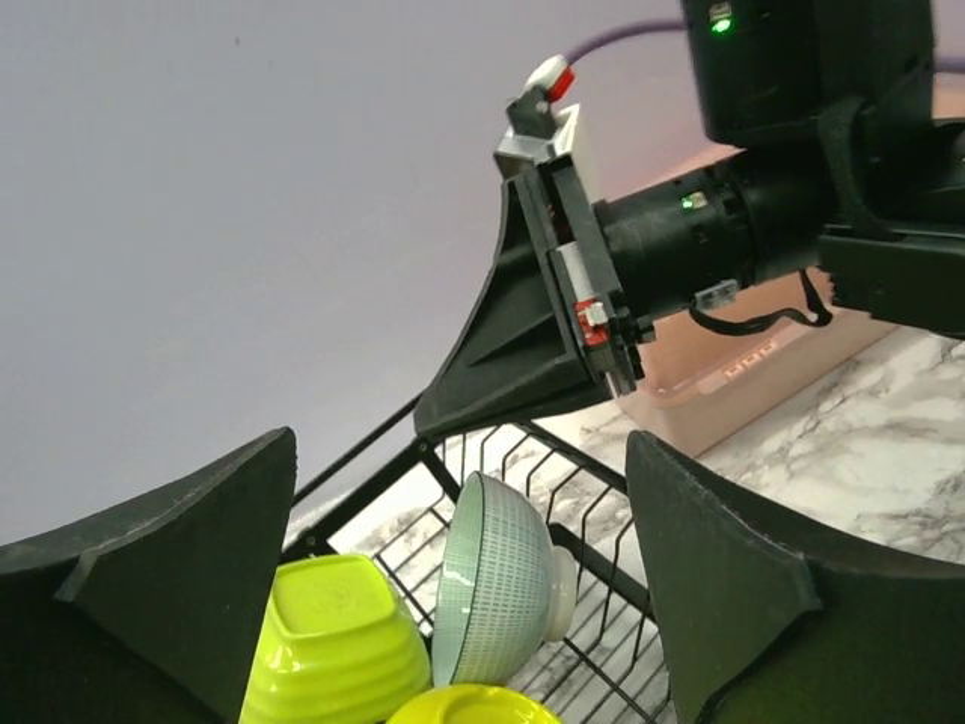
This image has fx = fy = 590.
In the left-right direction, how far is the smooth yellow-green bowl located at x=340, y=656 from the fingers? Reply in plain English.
Laterally, the smooth yellow-green bowl located at x=340, y=656 lies away from the gripper tips by 2.4 inches to the left.

